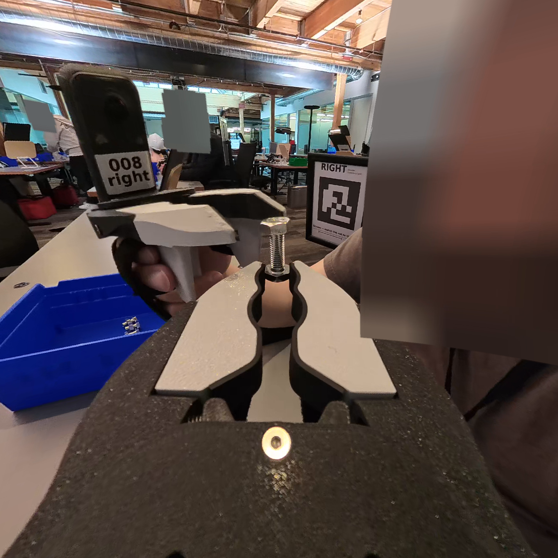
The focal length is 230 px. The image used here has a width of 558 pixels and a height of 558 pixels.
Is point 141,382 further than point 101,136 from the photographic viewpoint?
No

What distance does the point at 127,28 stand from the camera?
12.813ft

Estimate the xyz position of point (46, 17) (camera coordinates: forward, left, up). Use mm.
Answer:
(3569, 3551, 3981)

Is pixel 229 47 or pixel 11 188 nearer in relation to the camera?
pixel 11 188

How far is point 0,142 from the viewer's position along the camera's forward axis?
12.847 ft

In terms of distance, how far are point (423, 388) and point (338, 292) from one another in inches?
1.85

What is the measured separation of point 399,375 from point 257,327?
0.153 feet

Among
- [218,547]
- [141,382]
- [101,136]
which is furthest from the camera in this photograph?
[101,136]

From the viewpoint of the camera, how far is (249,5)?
13.834 ft

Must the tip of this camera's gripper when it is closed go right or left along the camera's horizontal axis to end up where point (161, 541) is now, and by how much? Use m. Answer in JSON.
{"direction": "left", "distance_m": 0.018}

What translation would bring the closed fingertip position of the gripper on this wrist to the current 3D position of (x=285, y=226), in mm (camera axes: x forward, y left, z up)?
(-31, -4, 17)

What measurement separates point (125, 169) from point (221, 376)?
198 millimetres

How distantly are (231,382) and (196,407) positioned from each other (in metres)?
0.011

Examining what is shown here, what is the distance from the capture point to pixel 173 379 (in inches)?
2.58

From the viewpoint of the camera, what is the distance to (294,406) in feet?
1.135

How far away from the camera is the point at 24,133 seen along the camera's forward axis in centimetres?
323.4

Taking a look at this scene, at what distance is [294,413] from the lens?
33.5cm

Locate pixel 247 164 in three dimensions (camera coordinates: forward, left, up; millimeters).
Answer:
(2177, 296, 1066)

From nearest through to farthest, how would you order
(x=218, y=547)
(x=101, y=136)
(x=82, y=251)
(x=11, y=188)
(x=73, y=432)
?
1. (x=218, y=547)
2. (x=101, y=136)
3. (x=73, y=432)
4. (x=82, y=251)
5. (x=11, y=188)

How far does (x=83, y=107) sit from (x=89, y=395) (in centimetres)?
38.6

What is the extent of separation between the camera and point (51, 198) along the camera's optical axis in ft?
13.427

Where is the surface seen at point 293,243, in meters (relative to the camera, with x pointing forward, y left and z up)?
(2.910, -0.182, 0.446)

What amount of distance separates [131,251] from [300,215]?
4.086 m

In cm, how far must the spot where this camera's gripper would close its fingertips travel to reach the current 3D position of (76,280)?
50.3

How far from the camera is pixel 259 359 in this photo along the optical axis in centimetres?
7.3

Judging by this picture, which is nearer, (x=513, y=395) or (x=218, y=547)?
(x=218, y=547)

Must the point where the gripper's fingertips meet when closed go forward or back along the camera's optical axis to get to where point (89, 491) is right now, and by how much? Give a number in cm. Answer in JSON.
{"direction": "back", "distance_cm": 10.1}
